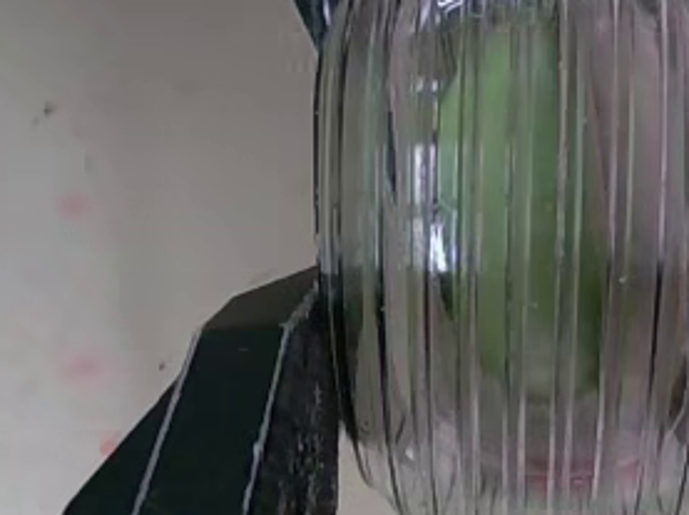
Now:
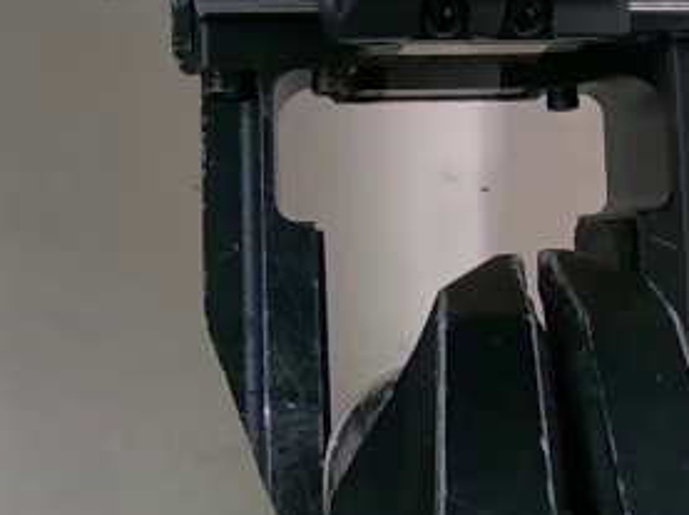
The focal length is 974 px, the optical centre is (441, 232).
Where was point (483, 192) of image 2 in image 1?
out of view
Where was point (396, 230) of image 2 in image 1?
out of view
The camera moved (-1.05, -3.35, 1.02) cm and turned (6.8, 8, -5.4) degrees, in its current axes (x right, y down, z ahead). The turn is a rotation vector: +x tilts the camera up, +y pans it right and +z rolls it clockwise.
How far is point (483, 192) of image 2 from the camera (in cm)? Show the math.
Match in image 1: out of view, so can't triangulate
Estimated depth ≈ 20.6 cm
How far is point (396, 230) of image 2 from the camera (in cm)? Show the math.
Match in image 1: out of view, so can't triangulate
Estimated depth ≈ 20.2 cm
